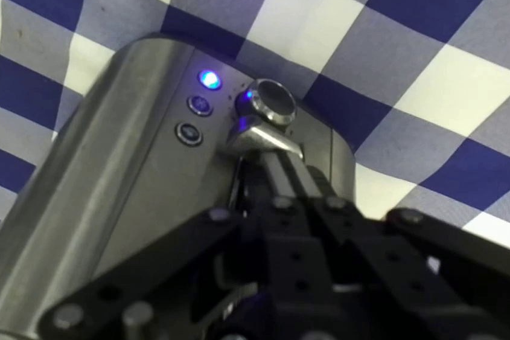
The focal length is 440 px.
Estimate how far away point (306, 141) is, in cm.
20.3
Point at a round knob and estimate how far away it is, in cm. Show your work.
Location: (266, 101)
Opposite edges: (242, 93), (296, 109)
Size in the image = √((296 - 242)² + (109 - 93)²) = 56 px
Physical size ≈ 2.4 cm
Distance = focal length × physical size / size in the image = 440 × 2.4 / 56 = 18.9 cm
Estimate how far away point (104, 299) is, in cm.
8.9
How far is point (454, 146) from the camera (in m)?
0.242
